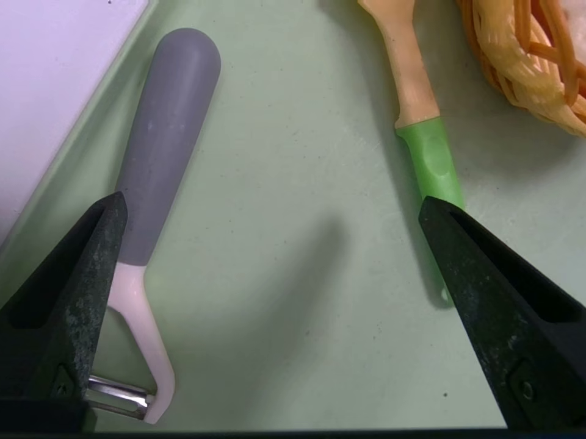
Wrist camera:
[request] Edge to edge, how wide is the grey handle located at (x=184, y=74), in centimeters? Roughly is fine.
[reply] 2 centimeters
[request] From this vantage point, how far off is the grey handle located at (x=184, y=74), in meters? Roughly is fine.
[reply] 0.13 meters
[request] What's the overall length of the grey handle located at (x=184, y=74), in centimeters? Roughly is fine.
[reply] 9 centimeters
